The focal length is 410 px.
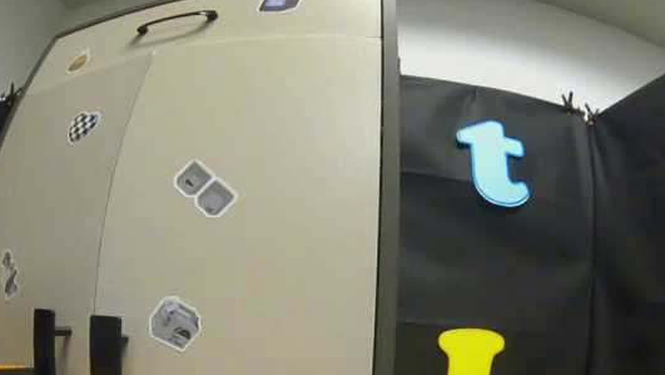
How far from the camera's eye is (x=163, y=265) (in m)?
0.317

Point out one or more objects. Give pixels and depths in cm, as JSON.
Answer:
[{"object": "tall shoe cabinet", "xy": [246, 338], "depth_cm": 28.7}]

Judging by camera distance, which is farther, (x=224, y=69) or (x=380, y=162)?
(x=224, y=69)

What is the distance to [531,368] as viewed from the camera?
29.15 inches

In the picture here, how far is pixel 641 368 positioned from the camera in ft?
2.023

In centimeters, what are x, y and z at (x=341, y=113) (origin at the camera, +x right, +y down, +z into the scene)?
(0.7, -7.9, 36.8)

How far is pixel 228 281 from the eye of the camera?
307mm

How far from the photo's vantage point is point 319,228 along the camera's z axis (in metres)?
0.321

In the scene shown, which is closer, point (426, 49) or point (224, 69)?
point (224, 69)

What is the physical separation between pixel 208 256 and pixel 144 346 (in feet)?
0.348

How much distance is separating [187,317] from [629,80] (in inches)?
76.32

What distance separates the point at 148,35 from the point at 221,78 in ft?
0.646

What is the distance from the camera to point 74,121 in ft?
1.379

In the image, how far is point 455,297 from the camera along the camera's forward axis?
2.679ft

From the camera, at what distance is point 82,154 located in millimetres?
392

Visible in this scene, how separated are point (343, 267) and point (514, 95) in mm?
1043

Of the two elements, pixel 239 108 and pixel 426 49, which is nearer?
pixel 239 108

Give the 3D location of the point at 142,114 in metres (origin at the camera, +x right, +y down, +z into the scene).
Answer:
(-0.201, -0.102, 0.394)
